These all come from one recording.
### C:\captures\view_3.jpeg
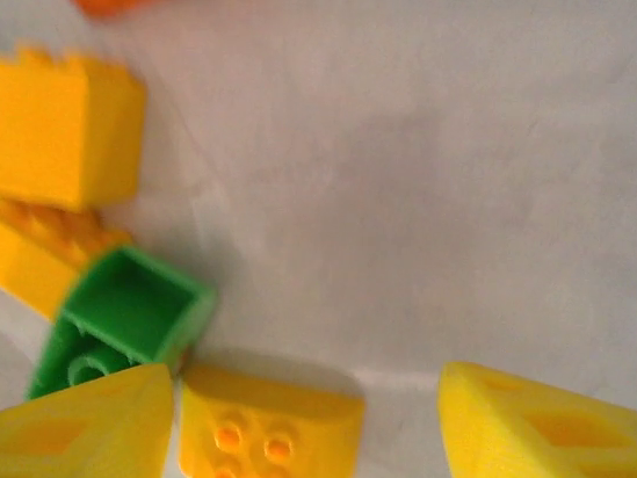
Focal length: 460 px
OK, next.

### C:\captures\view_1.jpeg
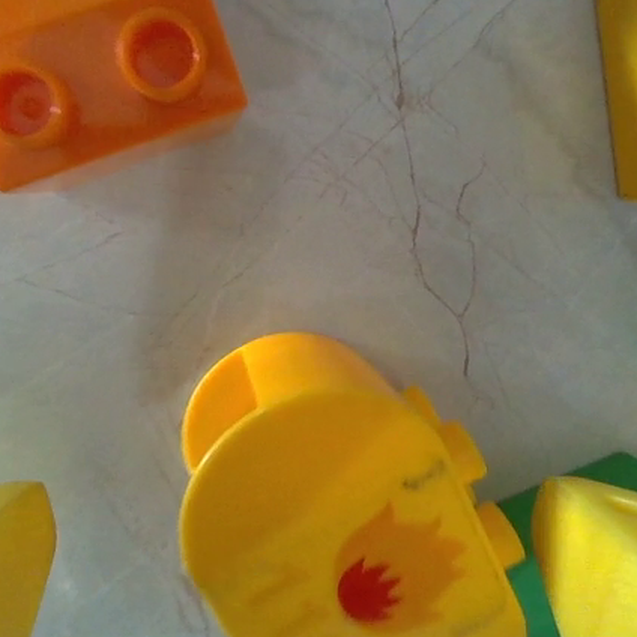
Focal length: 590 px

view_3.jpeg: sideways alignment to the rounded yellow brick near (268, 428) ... left by 1 centimeter
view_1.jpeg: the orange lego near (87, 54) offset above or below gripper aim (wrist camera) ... up by 7 centimeters
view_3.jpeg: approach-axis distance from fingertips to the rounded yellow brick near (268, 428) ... 3 centimeters
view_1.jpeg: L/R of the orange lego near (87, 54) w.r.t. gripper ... left
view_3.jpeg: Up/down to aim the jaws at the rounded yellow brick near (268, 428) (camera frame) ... down
